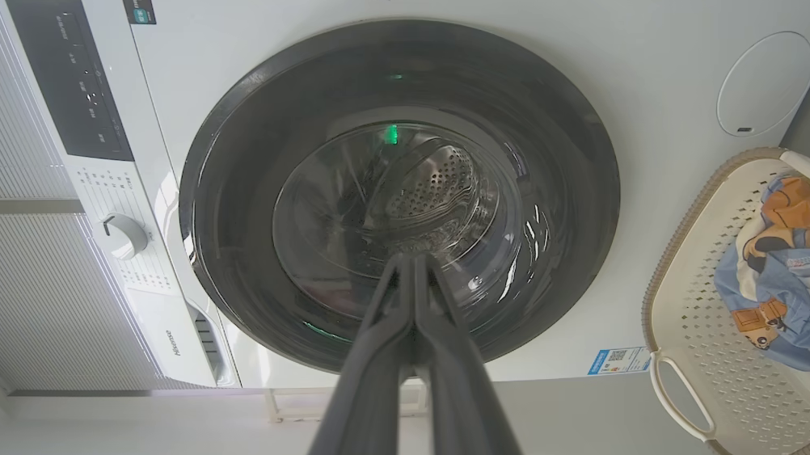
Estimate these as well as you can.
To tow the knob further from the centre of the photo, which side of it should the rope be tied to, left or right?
left
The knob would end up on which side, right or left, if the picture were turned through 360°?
left
